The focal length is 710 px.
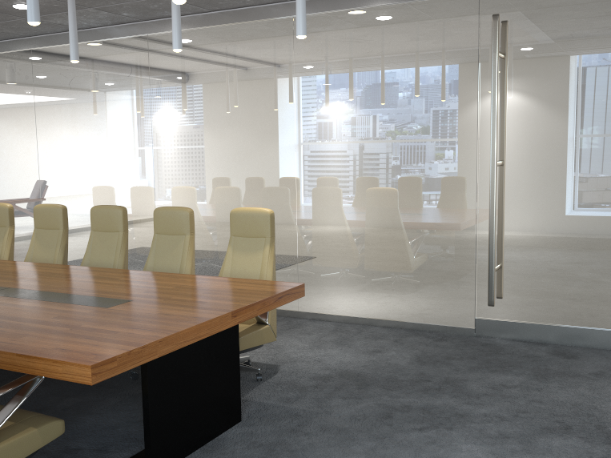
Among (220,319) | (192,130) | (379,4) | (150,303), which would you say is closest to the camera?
(220,319)

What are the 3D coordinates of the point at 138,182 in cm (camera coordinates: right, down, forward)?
(-211, -58, 894)

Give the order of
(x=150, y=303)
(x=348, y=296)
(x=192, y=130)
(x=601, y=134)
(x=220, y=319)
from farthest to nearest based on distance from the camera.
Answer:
(x=192, y=130), (x=348, y=296), (x=601, y=134), (x=150, y=303), (x=220, y=319)

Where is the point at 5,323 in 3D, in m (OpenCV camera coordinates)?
(-1.82, 0.57, 4.24)

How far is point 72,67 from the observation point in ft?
30.3

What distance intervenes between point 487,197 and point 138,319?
4.04 metres

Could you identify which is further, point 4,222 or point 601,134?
point 4,222

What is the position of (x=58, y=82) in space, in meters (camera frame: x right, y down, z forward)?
(-3.30, -1.95, 9.37)

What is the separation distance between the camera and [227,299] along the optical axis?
4.83m

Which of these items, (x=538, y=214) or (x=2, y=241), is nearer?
(x=538, y=214)

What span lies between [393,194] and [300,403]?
286 cm

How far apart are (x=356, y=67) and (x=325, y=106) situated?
0.53 meters

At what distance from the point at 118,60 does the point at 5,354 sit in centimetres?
600

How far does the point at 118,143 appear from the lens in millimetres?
9017

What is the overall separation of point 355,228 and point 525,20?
2.63 meters

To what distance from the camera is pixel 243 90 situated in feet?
26.7

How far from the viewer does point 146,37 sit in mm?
8651

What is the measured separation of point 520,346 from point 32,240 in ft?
16.5

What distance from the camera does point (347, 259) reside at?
25.5 feet

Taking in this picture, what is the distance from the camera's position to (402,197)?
7.41 metres

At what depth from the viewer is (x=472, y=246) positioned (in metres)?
7.14

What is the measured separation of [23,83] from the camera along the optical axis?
380 inches

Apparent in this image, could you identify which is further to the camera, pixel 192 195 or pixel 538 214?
pixel 192 195
